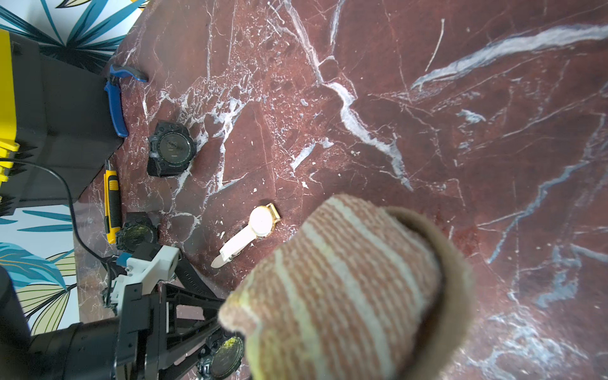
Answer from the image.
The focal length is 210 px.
According to the wrist camera, the black watch seen at (226, 360) sits relative to the claw's center line at 172 mm down.
To grasp the black watch seen at (226, 360), the jaws have to slide left.
Counting only the direction the gripper points, the black watch seen at (226, 360) is ahead of the jaw tips by 66 mm.
